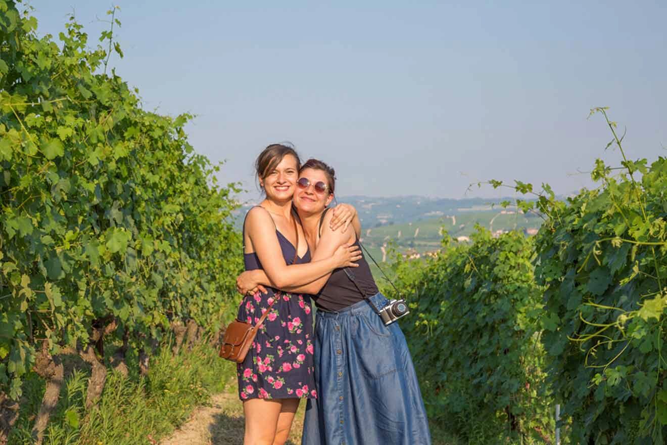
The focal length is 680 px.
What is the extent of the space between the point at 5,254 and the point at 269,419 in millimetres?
1591

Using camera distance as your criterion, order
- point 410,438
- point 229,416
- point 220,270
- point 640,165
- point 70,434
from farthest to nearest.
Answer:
point 220,270 → point 229,416 → point 70,434 → point 410,438 → point 640,165

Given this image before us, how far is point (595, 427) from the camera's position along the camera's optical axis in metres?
3.36

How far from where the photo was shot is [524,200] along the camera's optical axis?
411 cm

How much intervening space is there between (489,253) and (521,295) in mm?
601

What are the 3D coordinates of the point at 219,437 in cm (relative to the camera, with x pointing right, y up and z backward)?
(-103, -194, -612)

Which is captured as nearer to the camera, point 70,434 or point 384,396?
point 384,396

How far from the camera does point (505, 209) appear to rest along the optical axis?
199 inches

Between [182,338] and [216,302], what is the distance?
4.86ft

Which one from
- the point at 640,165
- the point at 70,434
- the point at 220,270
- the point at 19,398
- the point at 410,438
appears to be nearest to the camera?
the point at 640,165

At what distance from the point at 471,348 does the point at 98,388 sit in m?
3.53

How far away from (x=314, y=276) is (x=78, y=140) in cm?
159

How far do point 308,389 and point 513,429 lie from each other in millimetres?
3385

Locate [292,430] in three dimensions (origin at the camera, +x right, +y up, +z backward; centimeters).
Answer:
(-38, -192, -623)

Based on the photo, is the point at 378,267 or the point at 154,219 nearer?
the point at 378,267

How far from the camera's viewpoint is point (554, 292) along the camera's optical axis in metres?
3.80

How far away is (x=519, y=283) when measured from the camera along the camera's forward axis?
19.7ft

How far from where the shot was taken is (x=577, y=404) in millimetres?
3557

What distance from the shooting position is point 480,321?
639cm

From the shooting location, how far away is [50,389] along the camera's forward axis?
14.8ft

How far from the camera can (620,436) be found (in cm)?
308

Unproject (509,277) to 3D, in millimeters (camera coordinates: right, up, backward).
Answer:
(1581, -492, -6062)
